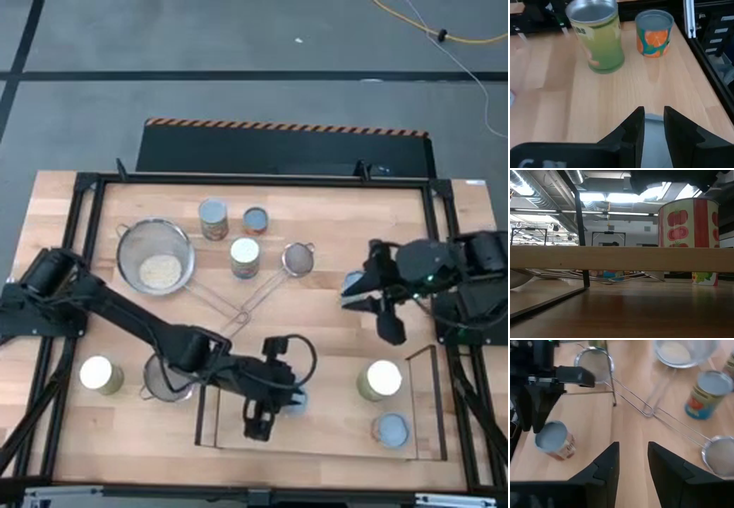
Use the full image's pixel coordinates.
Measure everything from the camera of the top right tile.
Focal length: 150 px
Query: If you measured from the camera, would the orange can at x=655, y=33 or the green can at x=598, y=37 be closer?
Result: the green can
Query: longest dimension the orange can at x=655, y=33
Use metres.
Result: approximately 0.081 metres
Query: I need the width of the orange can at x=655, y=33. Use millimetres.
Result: approximately 56 millimetres
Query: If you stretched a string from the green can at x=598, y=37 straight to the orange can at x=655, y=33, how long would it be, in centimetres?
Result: approximately 9.0 centimetres
